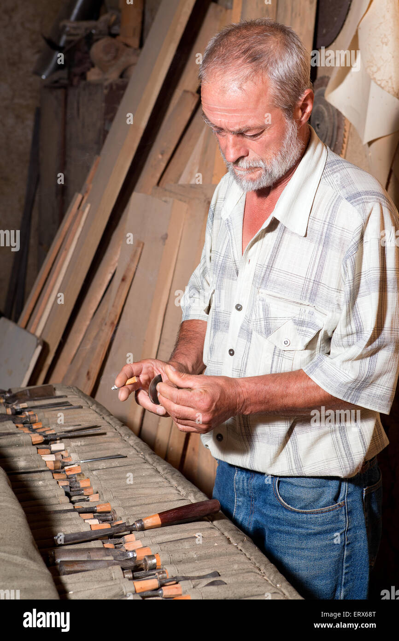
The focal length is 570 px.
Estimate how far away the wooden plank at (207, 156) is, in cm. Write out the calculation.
Endpoints: (208, 128), (205, 184)
True span ≈ 31.1 cm
Apparent span = sqrt((208 - 205)^2 + (184 - 128)^2) = 56 px
Depth = focal length * true span / apparent span = 570 * 31.1 / 56 = 316.6 cm
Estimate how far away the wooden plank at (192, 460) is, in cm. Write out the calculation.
Endpoints: (193, 433), (191, 482)
True span ≈ 24.7 cm
Apparent span = sqrt((193 - 191)^2 + (482 - 433)^2) = 49 px
Depth = focal length * true span / apparent span = 570 * 24.7 / 49 = 287.3 cm
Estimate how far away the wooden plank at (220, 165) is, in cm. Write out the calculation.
Endpoints: (217, 146), (212, 184)
True span ≈ 19.3 cm
Apparent span = sqrt((217 - 212)^2 + (184 - 146)^2) = 38 px
Depth = focal length * true span / apparent span = 570 * 19.3 / 38 = 289.5 cm
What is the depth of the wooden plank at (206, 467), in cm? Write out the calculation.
Endpoints: (200, 438), (211, 496)
True span ≈ 28.5 cm
Apparent span = sqrt((211 - 200)^2 + (496 - 438)^2) = 59 px
Depth = focal length * true span / apparent span = 570 * 28.5 / 59 = 275.3 cm
